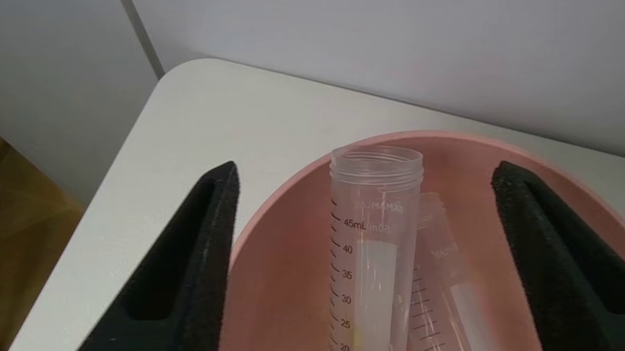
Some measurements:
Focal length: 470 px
Q: How far away from the viewer does the pink bowl located at (277, 281) sit, in centimeters? Write numbers in words.
A: Eighteen centimetres.
Q: How far away from the viewer does point (10, 91) sit, in centimeters? Write numbers in words.
A: Forty-nine centimetres.
Q: How far away from the viewer does point (318, 321) sit, in centimeters? Write numbers in words.
A: Twenty centimetres.
Q: How far away from the viewer does point (321, 278) sit, in centimeters? Write numbers in words.
A: Twenty centimetres.
